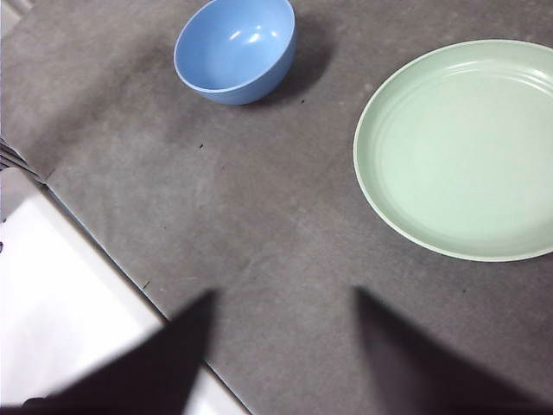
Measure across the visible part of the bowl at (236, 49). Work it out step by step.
Actual span ≈ 13.3 cm
Edge pixels: (174, 52), (295, 52)
Span in pixels = 295 − 174 = 121 px
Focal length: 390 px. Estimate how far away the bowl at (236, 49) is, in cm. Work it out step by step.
Distance = focal length × actual span / span in pixels = 390 × 13.3 / 121 = 42.9 cm
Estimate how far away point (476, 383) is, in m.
0.072
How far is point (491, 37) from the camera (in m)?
0.370
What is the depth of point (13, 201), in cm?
49.2
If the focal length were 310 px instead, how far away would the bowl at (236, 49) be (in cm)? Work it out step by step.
Distance = focal length × actual span / span in pixels = 310 × 13.3 / 121 = 34.1 cm
